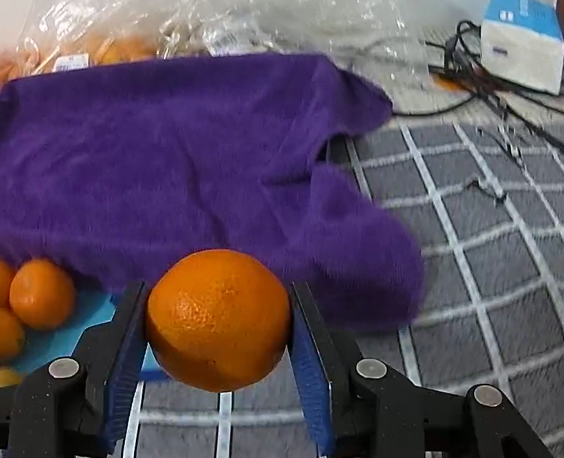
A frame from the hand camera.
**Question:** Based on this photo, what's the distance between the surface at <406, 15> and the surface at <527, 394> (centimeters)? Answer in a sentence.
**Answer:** A straight line from the surface at <406, 15> to the surface at <527, 394> would be 35 centimeters long.

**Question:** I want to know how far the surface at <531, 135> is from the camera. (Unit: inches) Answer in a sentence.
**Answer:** From where the picture was taken, the surface at <531, 135> is about 11 inches away.

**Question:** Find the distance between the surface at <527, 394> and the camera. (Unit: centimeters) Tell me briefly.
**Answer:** The depth of the surface at <527, 394> is 15 centimeters.

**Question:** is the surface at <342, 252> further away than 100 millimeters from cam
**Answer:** Yep

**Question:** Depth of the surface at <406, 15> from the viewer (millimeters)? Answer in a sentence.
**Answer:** In this image, the depth of the surface at <406, 15> is roughly 354 millimeters.

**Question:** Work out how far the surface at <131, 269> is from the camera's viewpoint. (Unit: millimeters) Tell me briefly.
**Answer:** The surface at <131, 269> is at a depth of 188 millimeters.

